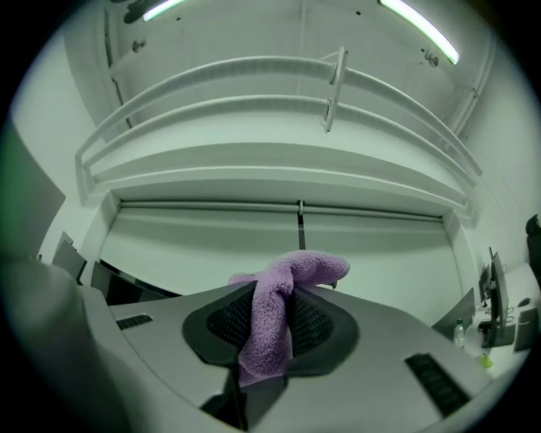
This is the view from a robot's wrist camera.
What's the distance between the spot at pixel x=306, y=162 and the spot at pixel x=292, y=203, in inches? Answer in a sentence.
From the spot at pixel x=306, y=162 to the spot at pixel x=292, y=203 it is 11.7 inches.
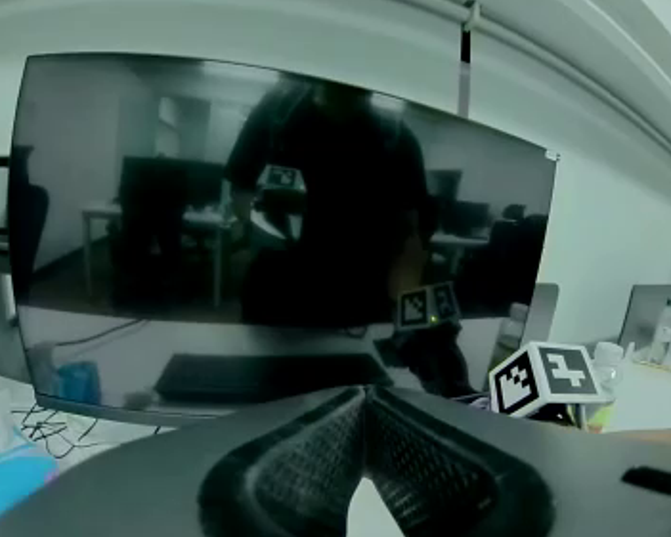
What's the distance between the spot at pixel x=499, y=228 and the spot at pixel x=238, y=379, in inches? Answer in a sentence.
From the spot at pixel x=499, y=228 to the spot at pixel x=238, y=379 it is 13.8 inches.
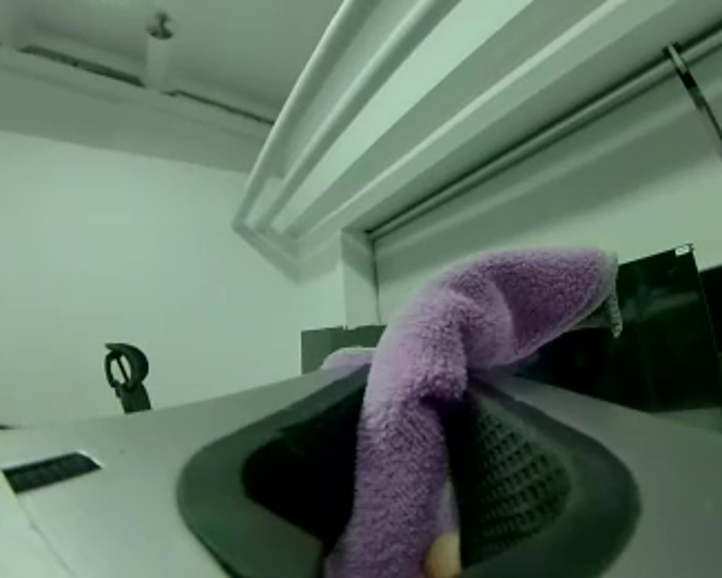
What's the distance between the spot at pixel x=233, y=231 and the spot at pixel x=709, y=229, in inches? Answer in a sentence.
From the spot at pixel x=233, y=231 to the spot at pixel x=709, y=229 it is 110.2 inches.
